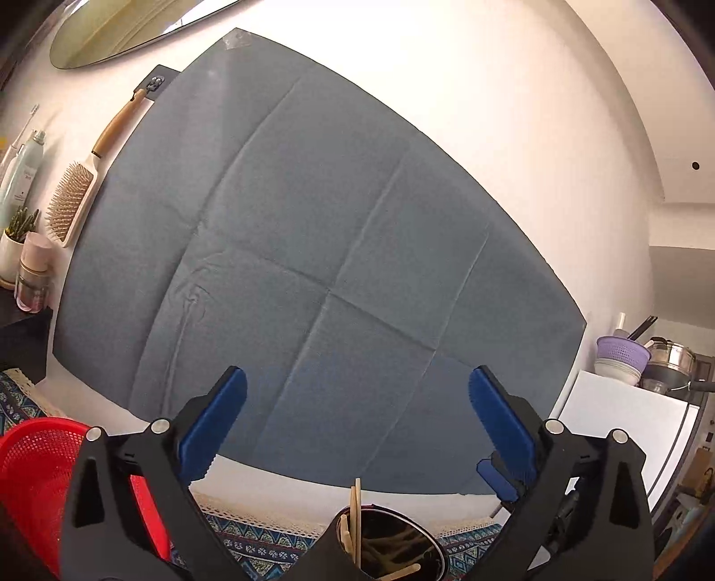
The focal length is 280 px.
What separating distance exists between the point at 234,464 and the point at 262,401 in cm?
13.4

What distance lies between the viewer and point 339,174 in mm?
358

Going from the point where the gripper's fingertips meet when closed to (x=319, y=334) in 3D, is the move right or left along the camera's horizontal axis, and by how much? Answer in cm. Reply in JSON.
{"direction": "left", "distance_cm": 5.0}

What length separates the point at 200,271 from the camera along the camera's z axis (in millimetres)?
309

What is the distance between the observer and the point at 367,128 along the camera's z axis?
14.31 inches

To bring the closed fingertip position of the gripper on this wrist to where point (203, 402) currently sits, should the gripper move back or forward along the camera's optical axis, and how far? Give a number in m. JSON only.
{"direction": "back", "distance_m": 0.052}

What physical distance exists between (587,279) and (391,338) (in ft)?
2.34

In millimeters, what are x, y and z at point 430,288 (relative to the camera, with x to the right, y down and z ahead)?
(116, -5, 422)

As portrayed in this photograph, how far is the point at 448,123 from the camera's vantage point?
0.41 meters

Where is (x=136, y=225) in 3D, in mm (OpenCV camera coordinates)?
(-291, -87, 270)

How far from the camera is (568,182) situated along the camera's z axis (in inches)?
22.05

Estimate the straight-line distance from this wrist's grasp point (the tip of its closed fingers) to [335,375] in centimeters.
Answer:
26.5

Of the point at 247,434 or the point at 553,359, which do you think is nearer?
the point at 247,434

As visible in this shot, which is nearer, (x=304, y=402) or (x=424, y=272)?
(x=304, y=402)

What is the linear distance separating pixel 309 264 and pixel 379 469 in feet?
1.27

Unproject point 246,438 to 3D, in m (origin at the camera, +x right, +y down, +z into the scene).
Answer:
(-0.164, 0.219, 0.346)

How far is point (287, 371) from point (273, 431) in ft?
0.34

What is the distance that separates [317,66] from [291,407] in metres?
0.53

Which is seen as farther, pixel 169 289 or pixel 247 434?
pixel 247 434

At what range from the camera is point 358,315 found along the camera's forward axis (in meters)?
0.38

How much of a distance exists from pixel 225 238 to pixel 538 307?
0.63 meters

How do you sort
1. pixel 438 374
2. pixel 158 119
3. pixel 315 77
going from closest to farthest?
pixel 158 119
pixel 315 77
pixel 438 374

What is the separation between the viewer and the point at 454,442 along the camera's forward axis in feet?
1.58

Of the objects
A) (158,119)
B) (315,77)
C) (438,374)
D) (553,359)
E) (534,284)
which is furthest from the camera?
(553,359)

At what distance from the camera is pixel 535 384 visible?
56.8 cm

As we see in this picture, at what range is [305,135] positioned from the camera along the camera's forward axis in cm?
33.5

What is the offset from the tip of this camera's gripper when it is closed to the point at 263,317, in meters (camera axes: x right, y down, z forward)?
(-0.119, -0.002, 0.210)
